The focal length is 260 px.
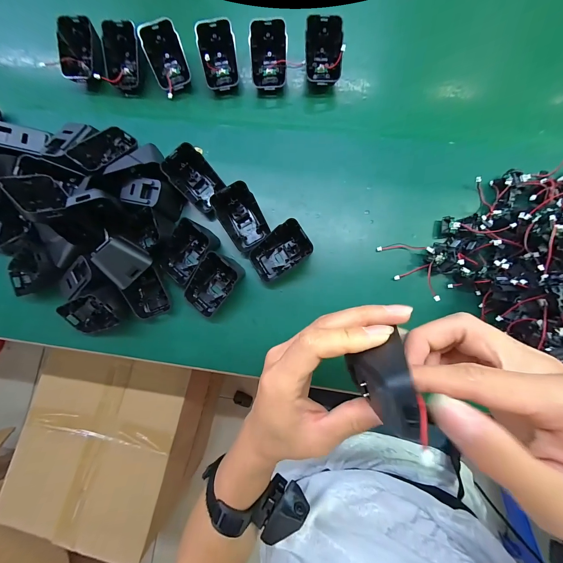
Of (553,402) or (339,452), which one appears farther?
(339,452)

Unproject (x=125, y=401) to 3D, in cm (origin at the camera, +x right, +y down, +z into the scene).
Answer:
(-37.7, 28.9, 62.2)

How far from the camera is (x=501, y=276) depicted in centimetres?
25.9

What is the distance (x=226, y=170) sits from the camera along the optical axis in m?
0.32

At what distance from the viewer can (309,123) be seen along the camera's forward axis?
338 millimetres

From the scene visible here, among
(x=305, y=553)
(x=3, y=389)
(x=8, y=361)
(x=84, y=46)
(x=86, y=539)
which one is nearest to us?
(x=305, y=553)

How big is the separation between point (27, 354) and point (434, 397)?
1.58 m

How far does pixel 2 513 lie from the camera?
23.58 inches

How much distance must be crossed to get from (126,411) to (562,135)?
4.957 ft

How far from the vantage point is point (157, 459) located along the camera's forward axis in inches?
23.67

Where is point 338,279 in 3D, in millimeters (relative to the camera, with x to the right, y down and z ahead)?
(65, -2, 294)

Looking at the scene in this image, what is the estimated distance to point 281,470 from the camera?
1.205 ft

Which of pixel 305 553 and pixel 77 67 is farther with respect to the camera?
pixel 77 67

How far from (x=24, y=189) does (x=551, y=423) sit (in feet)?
1.52

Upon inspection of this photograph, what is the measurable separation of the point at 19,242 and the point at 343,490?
46.4 cm

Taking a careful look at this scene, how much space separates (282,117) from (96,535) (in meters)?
0.91

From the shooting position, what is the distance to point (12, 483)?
0.61m

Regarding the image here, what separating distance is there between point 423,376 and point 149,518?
75.1 centimetres

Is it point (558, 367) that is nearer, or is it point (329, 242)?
point (558, 367)

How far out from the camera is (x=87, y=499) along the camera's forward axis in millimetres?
590

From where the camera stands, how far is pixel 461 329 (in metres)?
0.15

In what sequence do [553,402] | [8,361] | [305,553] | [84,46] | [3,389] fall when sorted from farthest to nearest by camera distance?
[3,389]
[8,361]
[84,46]
[305,553]
[553,402]

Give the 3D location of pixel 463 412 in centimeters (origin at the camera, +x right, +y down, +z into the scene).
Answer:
(9.0, 6.5, 12.7)
